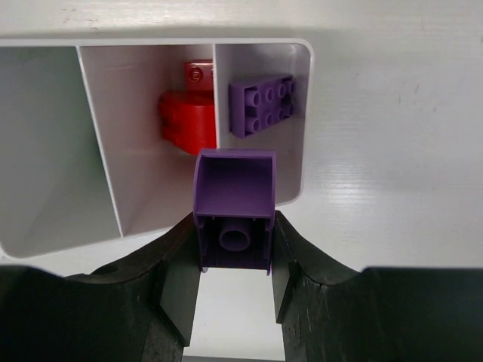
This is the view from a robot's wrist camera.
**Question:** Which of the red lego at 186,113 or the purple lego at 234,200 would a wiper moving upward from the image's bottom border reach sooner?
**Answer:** The purple lego

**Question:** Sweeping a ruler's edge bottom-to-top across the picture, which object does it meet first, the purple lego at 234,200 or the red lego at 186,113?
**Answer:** The purple lego

